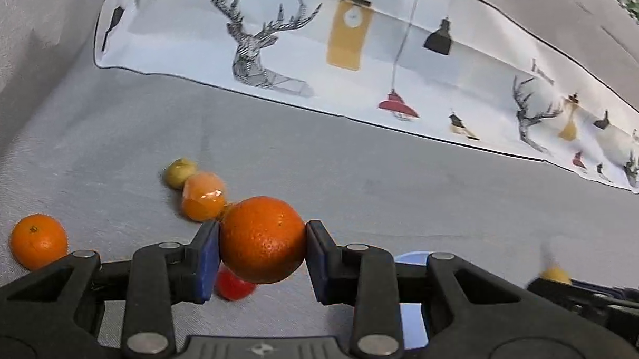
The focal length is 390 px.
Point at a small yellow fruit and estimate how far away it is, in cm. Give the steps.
Pixel: (175, 176)
Endpoints: (168, 185), (190, 159)
Span in the image = √((190 − 168)² + (185 − 159)²) = 34 px
Physical span ≈ 2.9 cm
Distance from the camera = focal length × physical span / span in the image = 390 × 2.9 / 34 = 33.3 cm
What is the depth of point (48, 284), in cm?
7.8
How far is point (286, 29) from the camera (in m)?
0.60
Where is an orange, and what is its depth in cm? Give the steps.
Pixel: (263, 233)
Endpoints: (262, 196), (262, 283)
Span in the image = 283 − 196 = 87 px
Physical span ≈ 3.3 cm
Distance from the camera = focal length × physical span / span in the image = 390 × 3.3 / 87 = 14.8 cm
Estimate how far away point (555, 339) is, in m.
0.05
